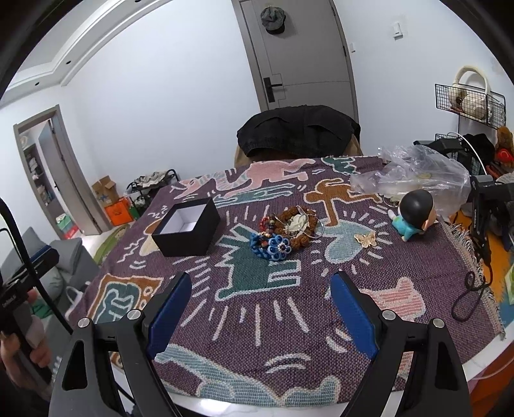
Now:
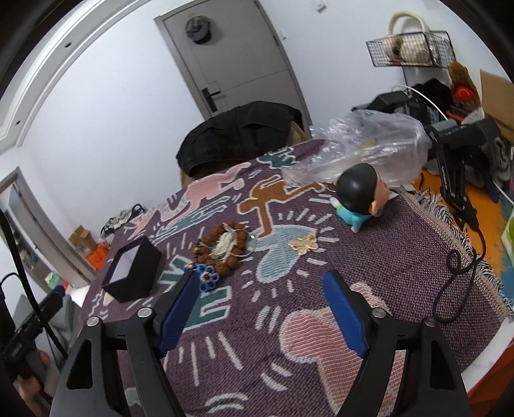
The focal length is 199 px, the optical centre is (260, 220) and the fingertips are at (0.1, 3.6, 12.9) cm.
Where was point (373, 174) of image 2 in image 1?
[430, 201]
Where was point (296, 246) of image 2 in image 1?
[360, 240]
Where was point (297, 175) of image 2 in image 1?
[366, 184]
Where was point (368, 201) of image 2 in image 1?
[423, 220]
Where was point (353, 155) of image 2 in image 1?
[417, 181]
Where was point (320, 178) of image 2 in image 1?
[385, 191]
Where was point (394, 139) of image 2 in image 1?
[446, 178]
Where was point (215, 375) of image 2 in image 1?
[279, 336]
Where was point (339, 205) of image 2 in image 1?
[396, 217]
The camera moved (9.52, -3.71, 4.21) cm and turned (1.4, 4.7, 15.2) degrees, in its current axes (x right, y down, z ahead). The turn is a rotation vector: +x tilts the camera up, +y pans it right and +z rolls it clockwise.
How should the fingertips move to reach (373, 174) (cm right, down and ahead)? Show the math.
Same point in image 1: (430, 201)
Lens distortion: too large to triangulate
Estimated depth ≈ 19.7 cm
Right of the camera ≈ 13.0 cm
Down from the camera ≈ -5.3 cm
Offset = (right, down, depth) - fingertips = (13.0, -5.3, 19.7) - (0.1, 3.6, 12.9) = (12.9, -8.9, 6.8) cm
Between the fingers? no
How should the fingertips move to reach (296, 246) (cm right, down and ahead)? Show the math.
Same point in image 1: (360, 240)
Lens distortion: too large to triangulate
Estimated depth ≈ 27.3 cm
Right of the camera ≈ 5.1 cm
Down from the camera ≈ 3.6 cm
Offset = (right, down, depth) - fingertips = (5.1, 3.6, 27.3) - (0.1, 3.6, 12.9) = (5.0, 0.0, 14.4) cm
Between the fingers? no
